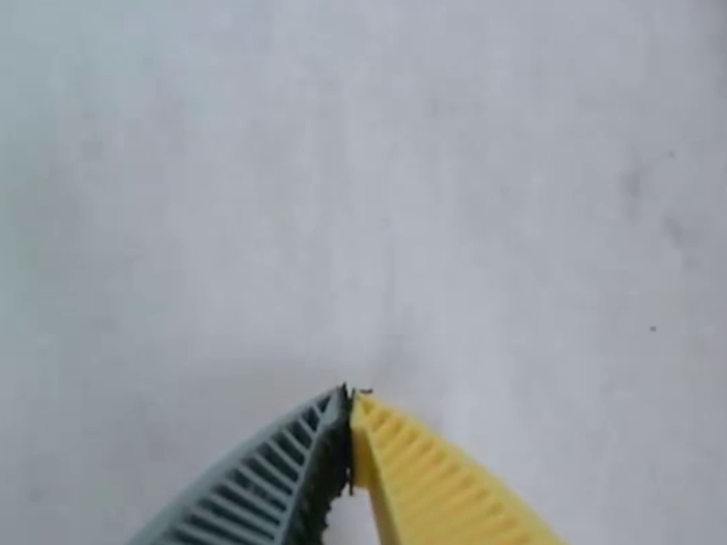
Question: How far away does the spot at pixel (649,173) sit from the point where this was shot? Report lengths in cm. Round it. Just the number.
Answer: 15

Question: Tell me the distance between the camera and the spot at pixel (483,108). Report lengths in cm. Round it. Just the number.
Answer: 16

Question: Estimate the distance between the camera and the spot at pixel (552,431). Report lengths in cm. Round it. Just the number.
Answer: 14

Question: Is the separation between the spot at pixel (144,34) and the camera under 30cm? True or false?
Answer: true

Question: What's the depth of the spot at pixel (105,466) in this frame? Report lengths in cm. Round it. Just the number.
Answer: 14

